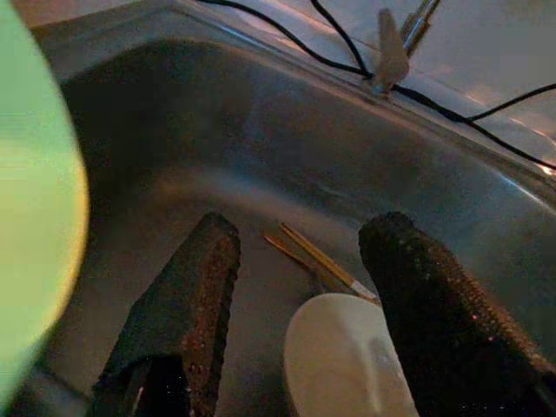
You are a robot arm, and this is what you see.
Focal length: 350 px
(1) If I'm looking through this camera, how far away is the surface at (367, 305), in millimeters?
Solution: approx. 311 mm
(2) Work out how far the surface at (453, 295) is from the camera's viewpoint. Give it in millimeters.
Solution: approx. 65 mm
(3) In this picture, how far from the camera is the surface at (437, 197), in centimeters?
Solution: approx. 43.1 cm
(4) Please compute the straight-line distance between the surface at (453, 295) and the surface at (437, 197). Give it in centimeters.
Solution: approx. 40.3 cm
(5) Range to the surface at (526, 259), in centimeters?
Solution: approx. 38.5 cm
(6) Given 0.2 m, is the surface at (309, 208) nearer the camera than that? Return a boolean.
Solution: false
